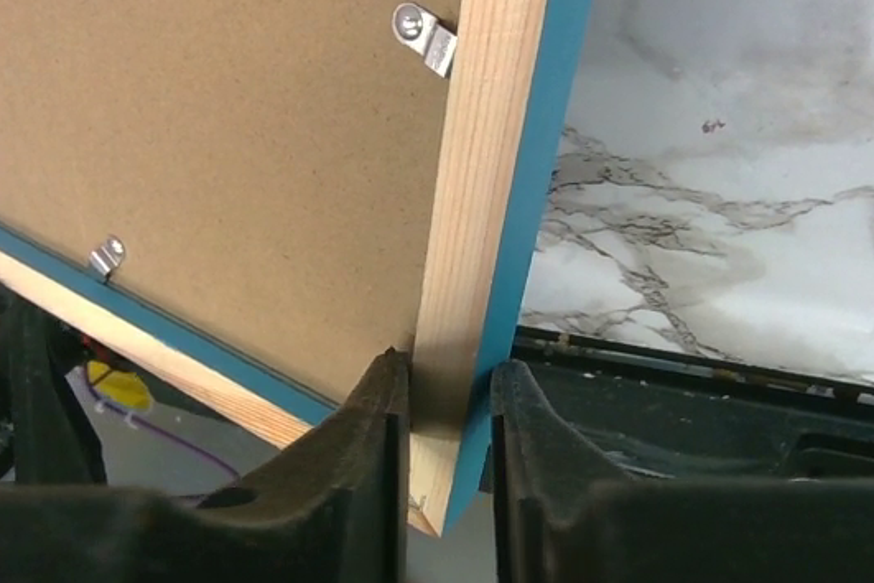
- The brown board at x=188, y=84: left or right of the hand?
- left
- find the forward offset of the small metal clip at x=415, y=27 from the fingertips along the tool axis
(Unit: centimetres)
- 4.2 centimetres
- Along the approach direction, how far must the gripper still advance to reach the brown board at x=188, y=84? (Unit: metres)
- 0.063 metres
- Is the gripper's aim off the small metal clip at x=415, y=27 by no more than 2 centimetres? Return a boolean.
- false
